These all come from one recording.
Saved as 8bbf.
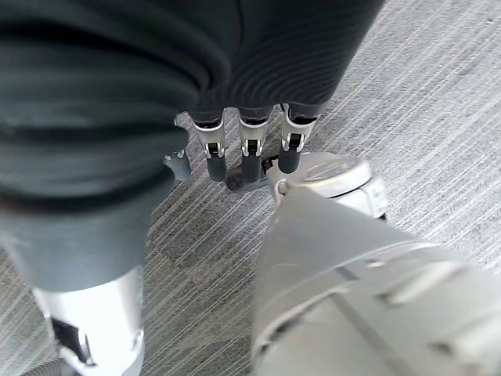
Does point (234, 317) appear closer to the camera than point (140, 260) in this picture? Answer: no
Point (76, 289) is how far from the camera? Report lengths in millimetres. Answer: 53
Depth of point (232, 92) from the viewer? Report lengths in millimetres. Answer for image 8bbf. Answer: 83
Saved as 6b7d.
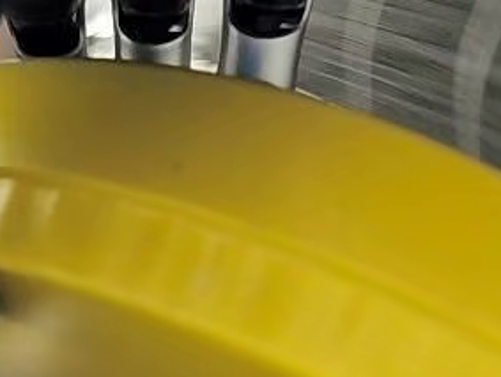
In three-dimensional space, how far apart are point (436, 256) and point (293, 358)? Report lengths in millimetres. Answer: 27
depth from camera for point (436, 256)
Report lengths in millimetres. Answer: 94
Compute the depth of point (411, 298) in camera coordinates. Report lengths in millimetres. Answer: 90
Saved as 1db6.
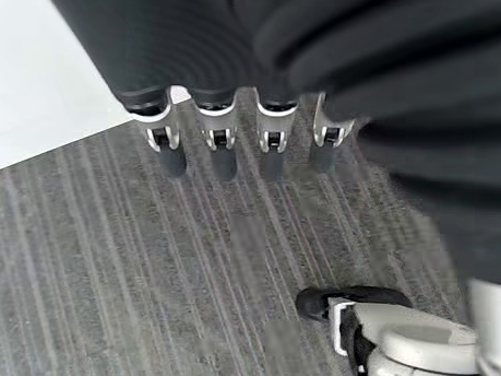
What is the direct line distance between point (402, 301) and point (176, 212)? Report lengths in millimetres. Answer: 427
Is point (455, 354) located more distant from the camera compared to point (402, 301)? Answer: no
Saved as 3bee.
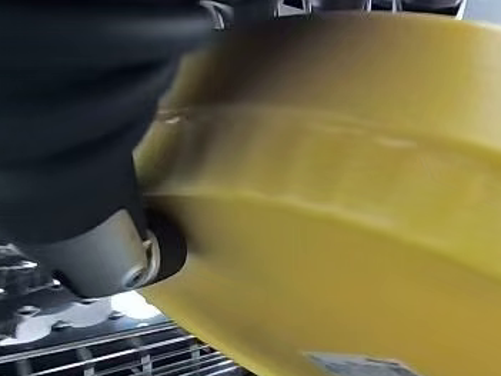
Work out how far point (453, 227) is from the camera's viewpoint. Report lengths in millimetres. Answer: 65
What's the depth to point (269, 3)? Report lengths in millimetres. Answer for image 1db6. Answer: 54
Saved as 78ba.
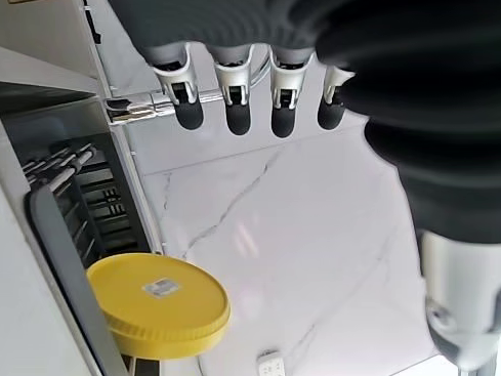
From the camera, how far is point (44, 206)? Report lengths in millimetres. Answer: 182
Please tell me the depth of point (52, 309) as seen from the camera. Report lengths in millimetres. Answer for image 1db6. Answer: 626
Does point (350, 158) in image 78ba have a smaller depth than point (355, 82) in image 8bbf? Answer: no
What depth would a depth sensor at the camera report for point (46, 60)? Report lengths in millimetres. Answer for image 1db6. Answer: 521
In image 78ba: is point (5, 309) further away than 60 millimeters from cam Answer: yes
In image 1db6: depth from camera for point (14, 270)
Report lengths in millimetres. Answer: 649
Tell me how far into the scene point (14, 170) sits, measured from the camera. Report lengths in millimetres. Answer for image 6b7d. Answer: 92
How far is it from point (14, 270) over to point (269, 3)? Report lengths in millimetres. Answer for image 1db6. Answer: 762
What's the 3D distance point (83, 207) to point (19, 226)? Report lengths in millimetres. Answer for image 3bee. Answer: 10
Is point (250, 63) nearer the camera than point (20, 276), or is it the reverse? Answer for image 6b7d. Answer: point (20, 276)
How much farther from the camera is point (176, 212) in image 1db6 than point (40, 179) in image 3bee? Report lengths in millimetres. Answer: 574
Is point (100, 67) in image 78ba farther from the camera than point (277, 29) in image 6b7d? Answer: yes
